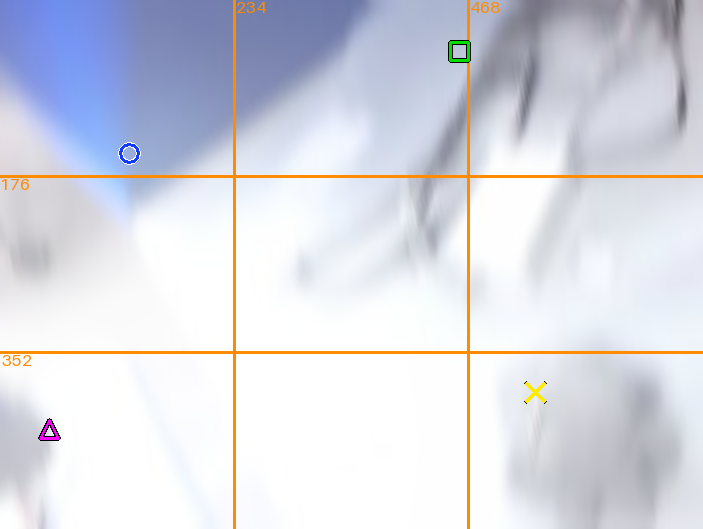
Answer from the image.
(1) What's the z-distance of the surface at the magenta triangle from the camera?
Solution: about 57.4 cm
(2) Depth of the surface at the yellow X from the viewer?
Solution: about 48.2 cm
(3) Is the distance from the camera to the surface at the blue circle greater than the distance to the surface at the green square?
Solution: yes
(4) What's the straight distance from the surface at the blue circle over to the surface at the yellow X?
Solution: about 31.4 cm
